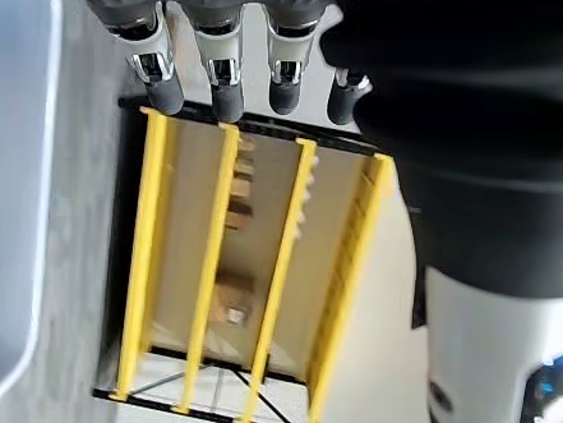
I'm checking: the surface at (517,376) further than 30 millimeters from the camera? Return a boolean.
True

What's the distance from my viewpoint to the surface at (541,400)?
Measured from the camera, the surface at (541,400) is 66 millimeters away.

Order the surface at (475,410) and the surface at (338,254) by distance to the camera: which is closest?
Between the surface at (475,410) and the surface at (338,254), the one more in the foreground is the surface at (475,410).

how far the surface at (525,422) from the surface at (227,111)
The actual distance between the surface at (525,422) and the surface at (227,111) is close to 162 millimeters.

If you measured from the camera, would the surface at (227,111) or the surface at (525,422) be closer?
Of the surface at (227,111) and the surface at (525,422), the camera is closer to the surface at (525,422).

